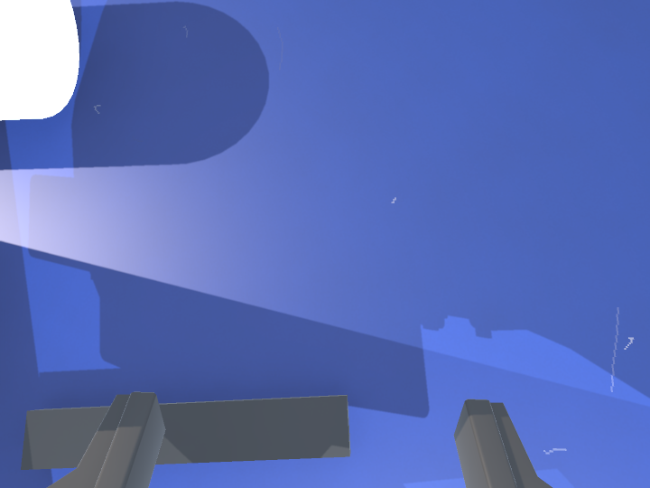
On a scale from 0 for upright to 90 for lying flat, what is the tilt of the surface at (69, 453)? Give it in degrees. 90
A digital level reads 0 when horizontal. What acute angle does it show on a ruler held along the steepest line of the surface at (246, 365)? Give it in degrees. 0
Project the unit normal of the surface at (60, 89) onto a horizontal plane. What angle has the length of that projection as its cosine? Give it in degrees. 0
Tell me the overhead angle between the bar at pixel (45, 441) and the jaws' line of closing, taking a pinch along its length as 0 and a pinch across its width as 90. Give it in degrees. 4
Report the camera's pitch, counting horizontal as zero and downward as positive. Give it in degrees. 74
